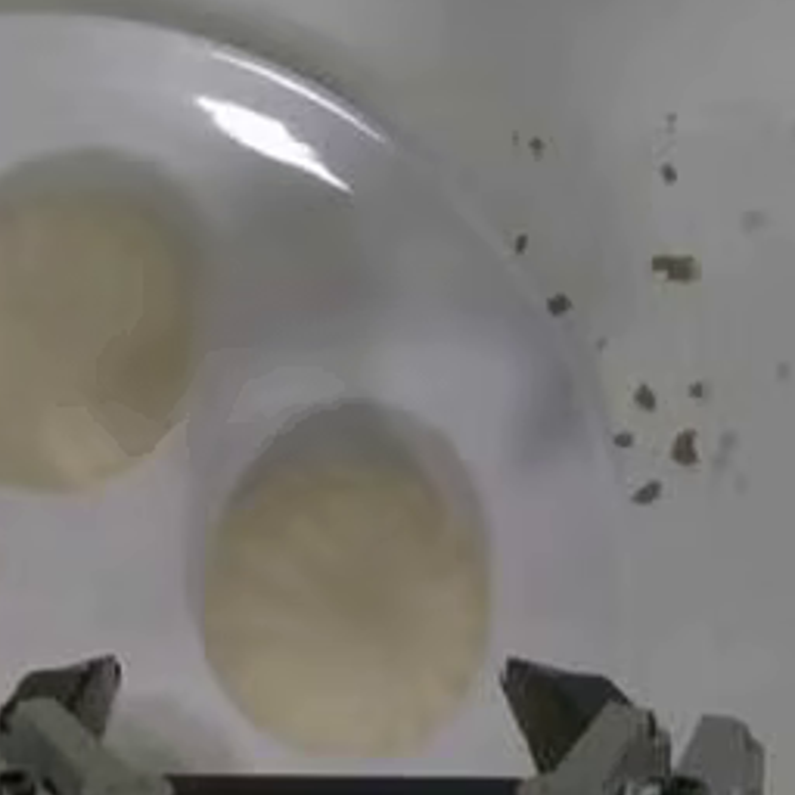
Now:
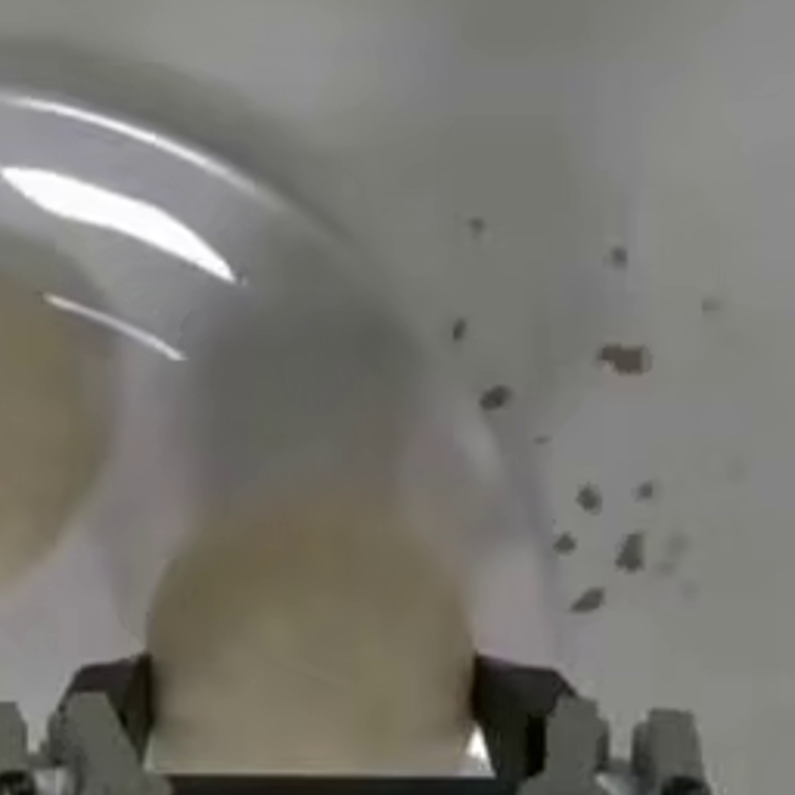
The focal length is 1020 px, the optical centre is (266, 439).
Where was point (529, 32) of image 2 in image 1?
out of view
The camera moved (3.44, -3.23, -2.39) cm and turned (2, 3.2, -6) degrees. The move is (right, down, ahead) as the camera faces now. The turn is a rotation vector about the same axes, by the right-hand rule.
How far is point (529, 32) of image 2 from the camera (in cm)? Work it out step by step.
Same point in image 1: out of view, so can't triangulate
Depth ≈ 34.1 cm
